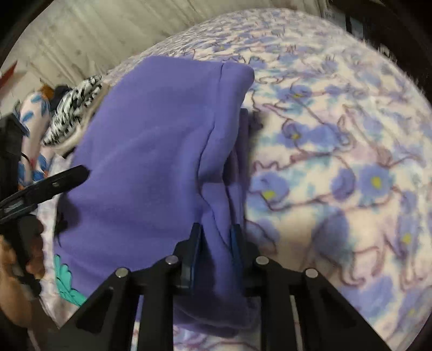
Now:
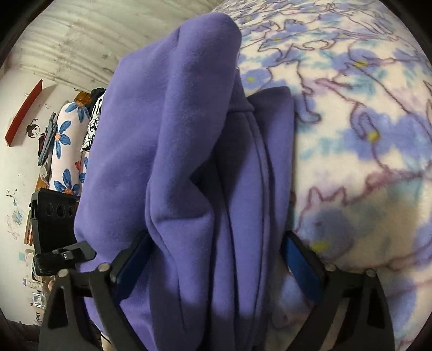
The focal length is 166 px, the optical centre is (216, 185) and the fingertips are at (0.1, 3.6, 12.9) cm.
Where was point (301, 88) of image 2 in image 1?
[252, 108]
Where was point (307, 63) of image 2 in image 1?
[259, 92]
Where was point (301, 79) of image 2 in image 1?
[253, 103]
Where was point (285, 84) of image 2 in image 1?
[244, 106]
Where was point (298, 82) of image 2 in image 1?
[251, 104]
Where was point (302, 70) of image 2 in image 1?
[255, 97]
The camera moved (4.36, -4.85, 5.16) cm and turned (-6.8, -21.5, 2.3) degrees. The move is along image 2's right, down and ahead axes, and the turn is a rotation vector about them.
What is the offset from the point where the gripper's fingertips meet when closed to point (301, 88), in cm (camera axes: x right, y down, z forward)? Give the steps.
Match in image 1: (252, 108)
Lens distortion: too large to triangulate
Depth ≈ 11.4 cm
Right of the camera ≈ 7.5 cm
Down from the camera ≈ -8.6 cm
From the fingertips = (right, down, depth) − fingertips = (7.5, -8.6, 11.4) − (0.1, 3.6, 12.9) = (7.4, -12.2, -1.5) cm
Is that point where the fingertips would close? no
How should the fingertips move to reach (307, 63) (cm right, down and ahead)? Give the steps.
Match in image 1: (259, 92)
Lens distortion: too large to triangulate
Depth ≈ 11.4 cm
Right of the camera ≈ 9.2 cm
Down from the camera ≈ -12.4 cm
From the fingertips = (right, down, depth) − fingertips = (9.2, -12.4, 11.4) − (0.1, 3.6, 12.9) = (9.1, -16.0, -1.5) cm
Is that point where the fingertips would close? no
